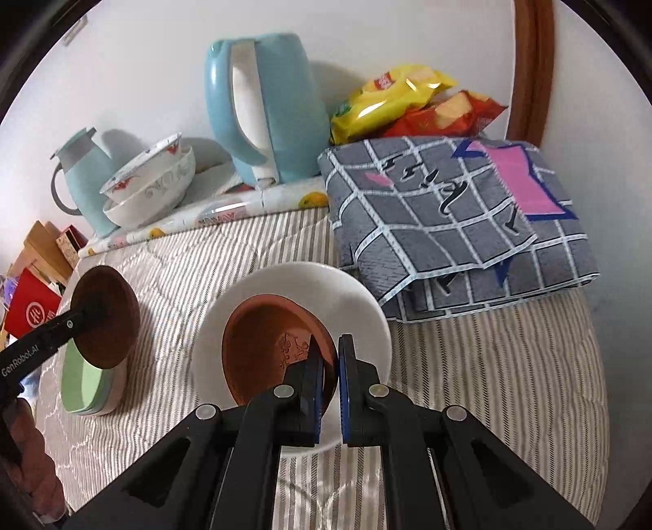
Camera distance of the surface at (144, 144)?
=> Approximately 35.7 centimetres
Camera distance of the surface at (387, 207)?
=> Approximately 18.3 centimetres
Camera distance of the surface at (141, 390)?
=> Approximately 19.0 centimetres
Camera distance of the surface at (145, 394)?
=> Approximately 18.8 centimetres
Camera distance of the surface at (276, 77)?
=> Approximately 20.5 centimetres
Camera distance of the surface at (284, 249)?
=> Approximately 25.7 centimetres
